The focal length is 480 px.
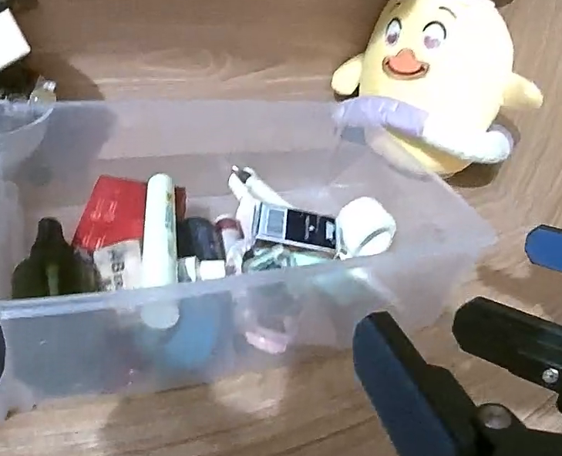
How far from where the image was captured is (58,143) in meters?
0.264

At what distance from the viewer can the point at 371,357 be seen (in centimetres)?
11.0

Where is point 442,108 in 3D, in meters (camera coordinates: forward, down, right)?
(0.369, -0.094, 0.136)

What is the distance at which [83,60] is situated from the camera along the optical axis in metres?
0.347

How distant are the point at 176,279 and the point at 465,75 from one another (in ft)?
0.963

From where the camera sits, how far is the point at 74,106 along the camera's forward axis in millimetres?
254

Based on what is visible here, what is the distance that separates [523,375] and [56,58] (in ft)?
1.230

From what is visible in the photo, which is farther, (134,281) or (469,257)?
(469,257)

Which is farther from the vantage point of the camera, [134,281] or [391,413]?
[134,281]

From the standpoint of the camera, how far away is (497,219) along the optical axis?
420 mm

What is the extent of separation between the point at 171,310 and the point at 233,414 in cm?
7.4

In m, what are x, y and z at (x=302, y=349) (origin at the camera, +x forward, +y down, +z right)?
(0.235, 0.061, 0.012)

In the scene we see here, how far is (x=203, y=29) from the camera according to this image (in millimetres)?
385

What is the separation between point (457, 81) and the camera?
0.364 m

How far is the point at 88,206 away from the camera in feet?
0.850

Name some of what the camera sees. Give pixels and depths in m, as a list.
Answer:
- dark bottle (48, 266): 0.205 m
- dark barcode box (296, 226): 0.272 m
- red box (112, 205): 0.263 m
- yellow bunny-eared plush (438, 92): 0.369 m
- white tube (158, 222): 0.226 m
- tape roll (367, 223): 0.299 m

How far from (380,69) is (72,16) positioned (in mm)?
268

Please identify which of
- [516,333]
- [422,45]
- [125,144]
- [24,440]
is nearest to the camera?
[516,333]
